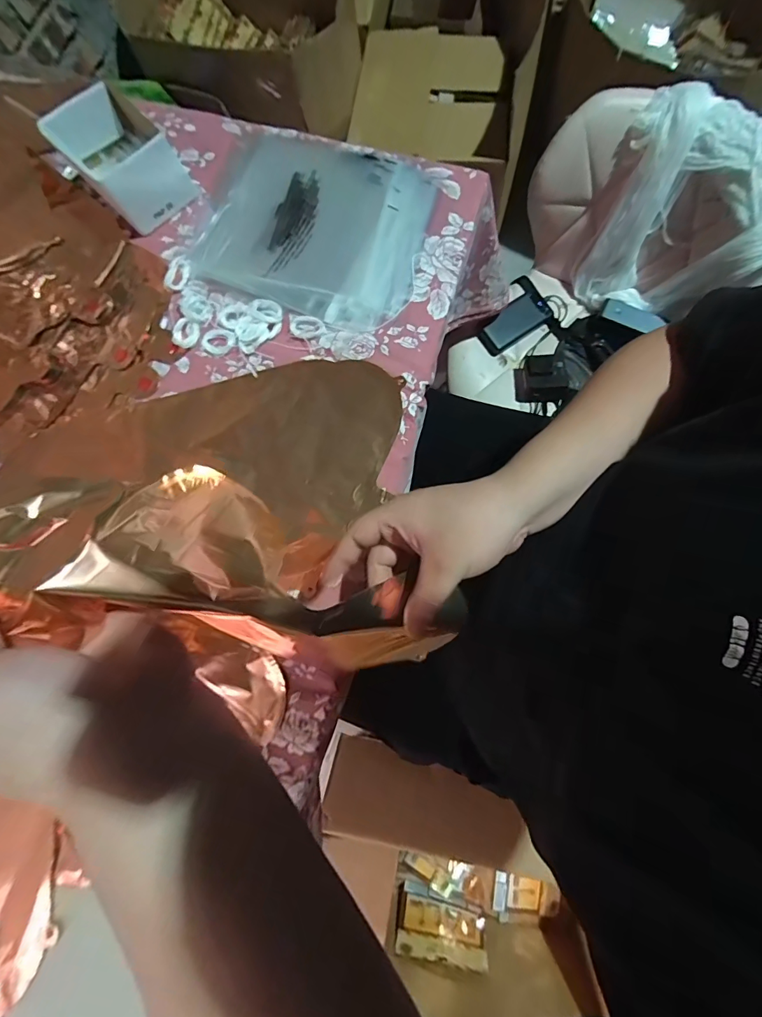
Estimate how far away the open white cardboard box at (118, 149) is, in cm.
50.3
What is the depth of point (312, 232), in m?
0.505
